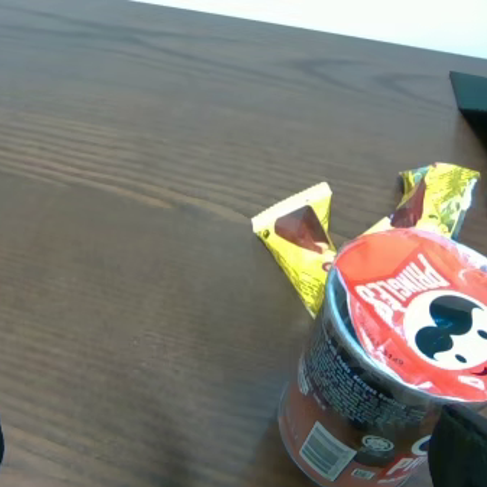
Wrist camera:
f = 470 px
How much further along its pointing direction must the tool tip go to reach the level of the red can near (427, 341)? Tell me briefly. Approx. 0.049 meters.
How much further along its pointing direction must the tool tip go to reach the level of the lid near (438, 308)? Tell me briefly. Approx. 0.061 meters.
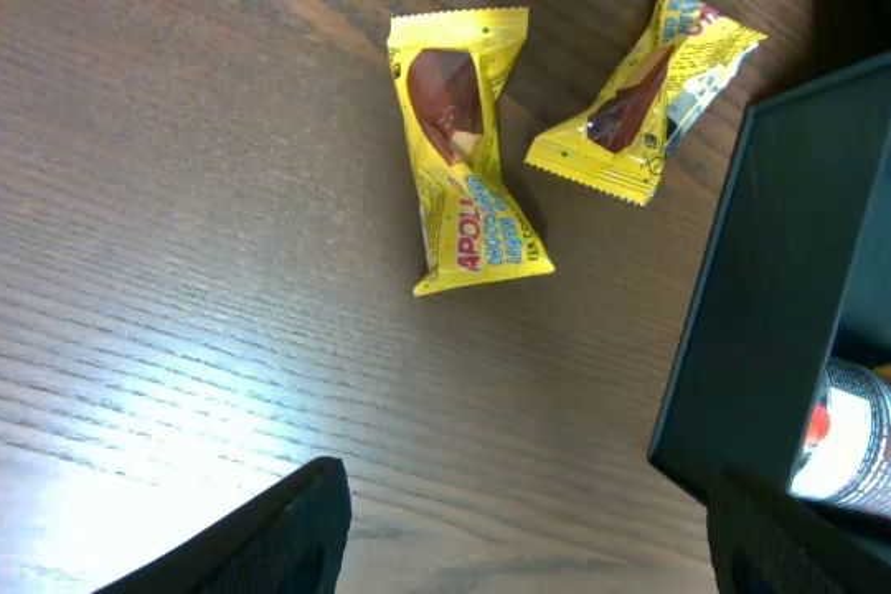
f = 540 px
How much further along its pointing direction must the tool tip go to reach the level of the packet near (452, 48)? Tell me briefly. Approx. 0.146 meters.
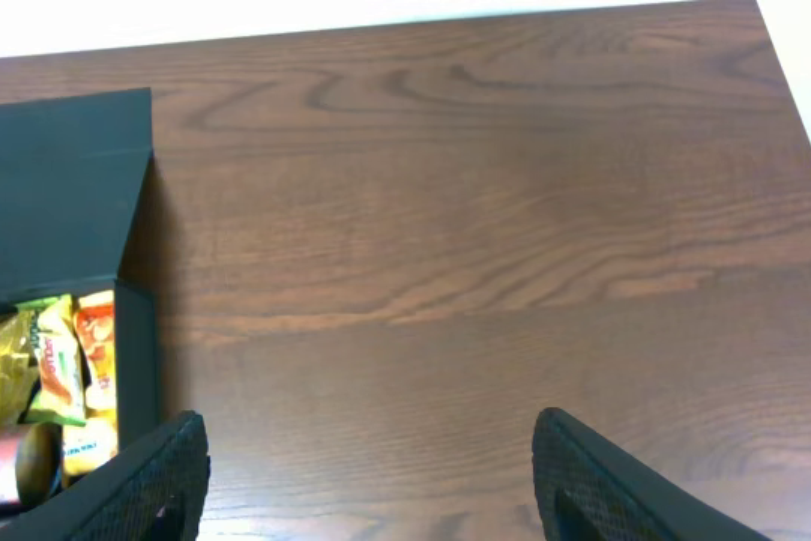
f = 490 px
How much further along its pointing direction must the tool tip go to reach the level of the packet near (59, 398)? Tell me briefly. Approx. 0.265 meters.
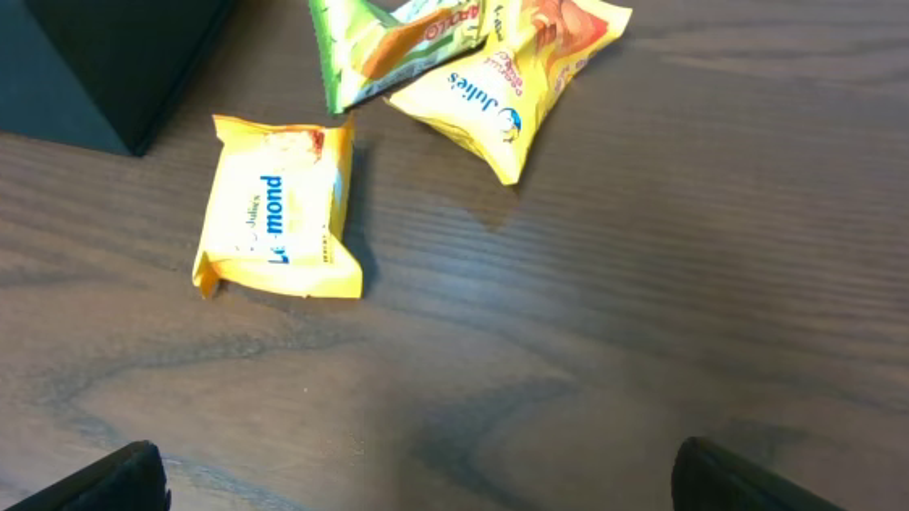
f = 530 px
How much further along its pointing direction must the tool tip go to reach the level of the cracker packet near (380, 46)? Tell me briefly. Approx. 0.179 meters.
